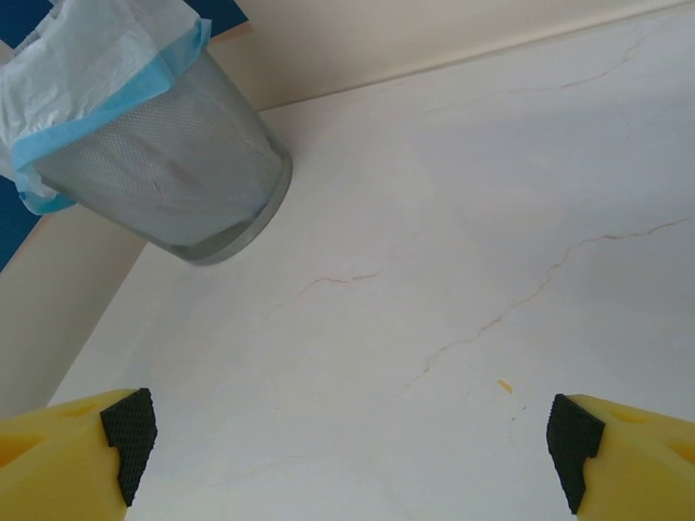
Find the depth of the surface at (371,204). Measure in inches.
17.7
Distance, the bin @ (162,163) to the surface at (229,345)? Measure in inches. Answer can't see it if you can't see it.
7.9
